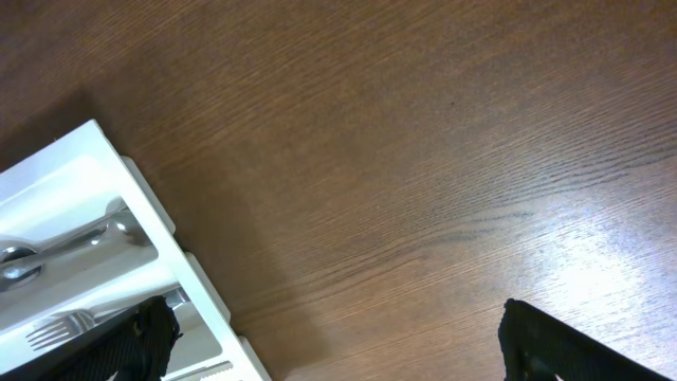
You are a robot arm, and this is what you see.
- the spoon left/right of gripper: Left.
- the spoon offset from fingertips along pointing direction: 22.3 centimetres.
